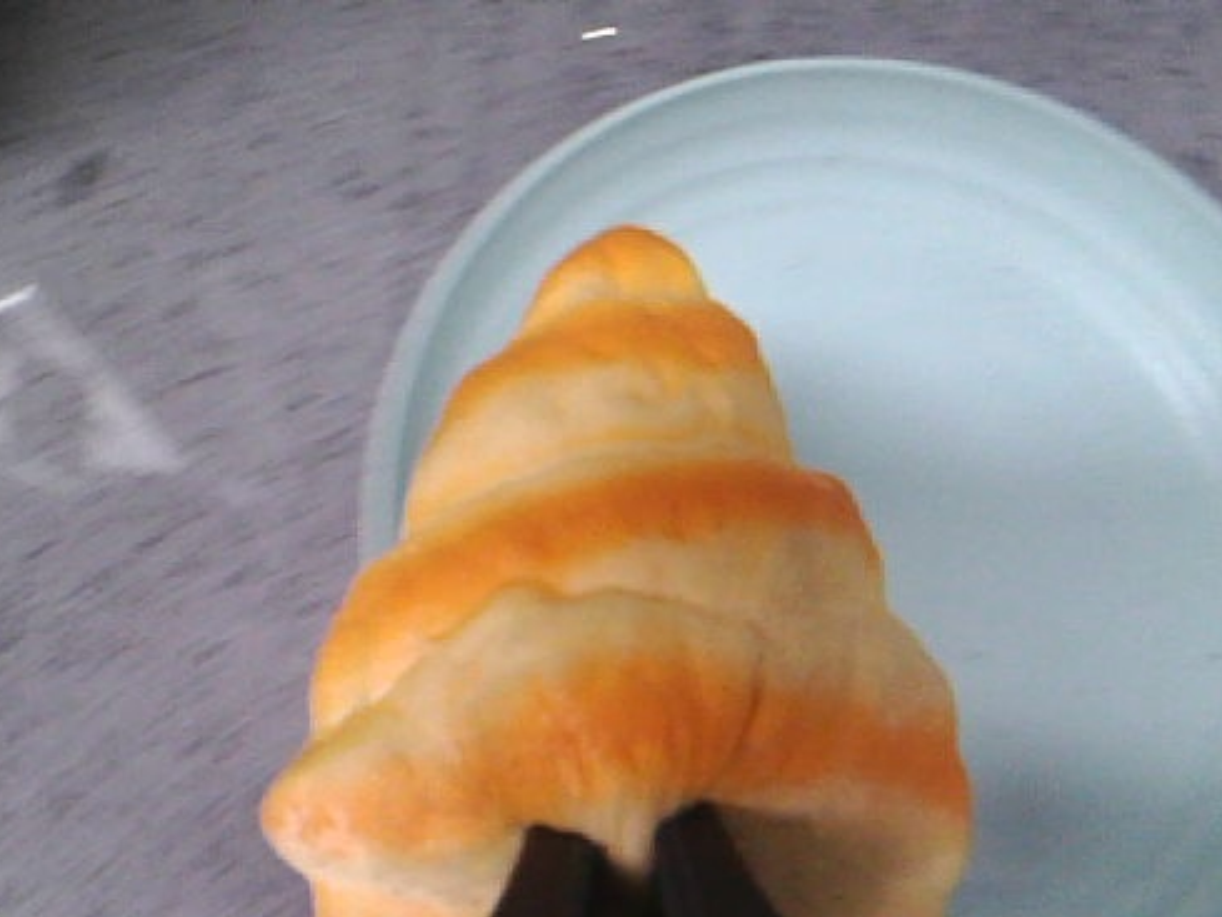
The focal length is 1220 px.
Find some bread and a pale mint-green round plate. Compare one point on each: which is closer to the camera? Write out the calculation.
Bread: pixel (625, 618), depth ≈ 11.6 cm
Pale mint-green round plate: pixel (1098, 431), depth ≈ 27.0 cm
Comparison: 11.6 < 27.0
Answer: bread
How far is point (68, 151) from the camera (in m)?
0.259
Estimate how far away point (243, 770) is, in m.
0.238
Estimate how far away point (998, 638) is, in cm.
25.9
